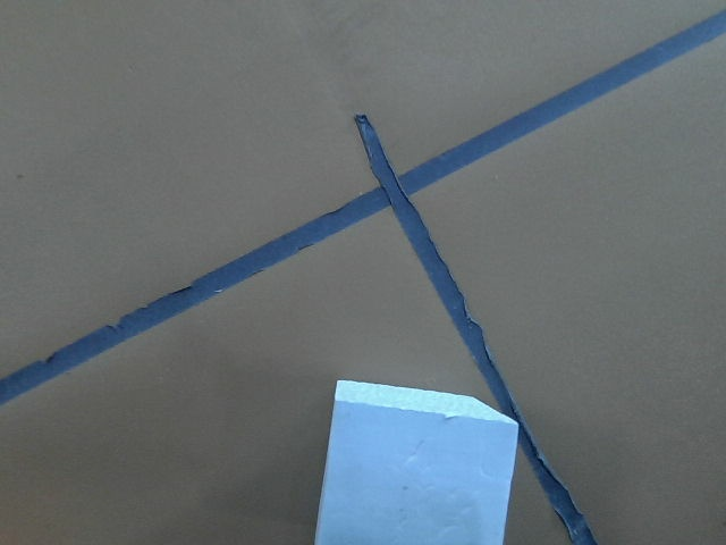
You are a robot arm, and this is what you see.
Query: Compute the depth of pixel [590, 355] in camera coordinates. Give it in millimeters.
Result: 232
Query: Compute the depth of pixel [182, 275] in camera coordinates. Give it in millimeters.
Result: 230
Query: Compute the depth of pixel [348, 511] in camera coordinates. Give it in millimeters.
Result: 166
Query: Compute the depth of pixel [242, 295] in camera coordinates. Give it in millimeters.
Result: 230
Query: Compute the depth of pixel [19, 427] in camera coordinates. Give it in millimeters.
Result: 222
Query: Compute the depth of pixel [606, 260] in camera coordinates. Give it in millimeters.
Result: 236
